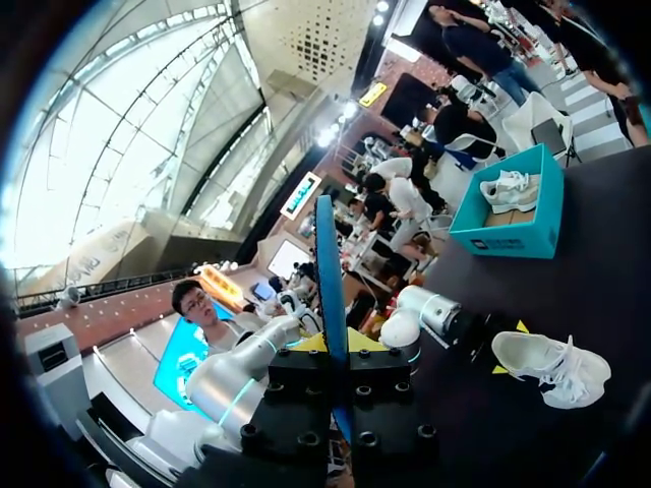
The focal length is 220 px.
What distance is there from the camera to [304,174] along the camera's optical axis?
6.956 meters

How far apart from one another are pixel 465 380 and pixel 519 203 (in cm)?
55.4

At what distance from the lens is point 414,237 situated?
2905 millimetres

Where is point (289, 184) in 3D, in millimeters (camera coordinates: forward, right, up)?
(7064, -1773, 2285)

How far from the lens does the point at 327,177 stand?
6872 millimetres

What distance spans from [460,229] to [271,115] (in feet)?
22.405

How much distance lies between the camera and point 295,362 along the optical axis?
7.6cm

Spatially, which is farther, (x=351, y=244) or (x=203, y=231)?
(x=203, y=231)

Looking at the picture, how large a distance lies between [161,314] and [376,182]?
3.897m

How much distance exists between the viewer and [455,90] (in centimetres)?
278.2

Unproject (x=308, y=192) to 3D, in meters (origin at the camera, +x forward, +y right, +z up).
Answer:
(6.967, -1.064, 1.933)

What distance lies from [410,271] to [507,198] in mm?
2185

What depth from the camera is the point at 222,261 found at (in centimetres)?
653.2

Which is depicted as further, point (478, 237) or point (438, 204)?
point (438, 204)

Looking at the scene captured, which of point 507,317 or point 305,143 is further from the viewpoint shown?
point 305,143

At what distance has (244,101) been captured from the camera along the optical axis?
14.421 ft

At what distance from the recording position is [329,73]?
4780 mm

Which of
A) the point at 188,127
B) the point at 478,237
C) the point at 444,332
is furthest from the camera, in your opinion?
the point at 188,127

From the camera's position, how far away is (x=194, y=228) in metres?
5.033

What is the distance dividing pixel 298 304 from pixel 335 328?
321.1cm

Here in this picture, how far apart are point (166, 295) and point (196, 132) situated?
3.717m

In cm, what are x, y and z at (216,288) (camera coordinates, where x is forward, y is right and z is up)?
(454.4, -302.9, -92.7)

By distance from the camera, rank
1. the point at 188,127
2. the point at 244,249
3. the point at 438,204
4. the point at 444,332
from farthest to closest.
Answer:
the point at 244,249 → the point at 188,127 → the point at 438,204 → the point at 444,332
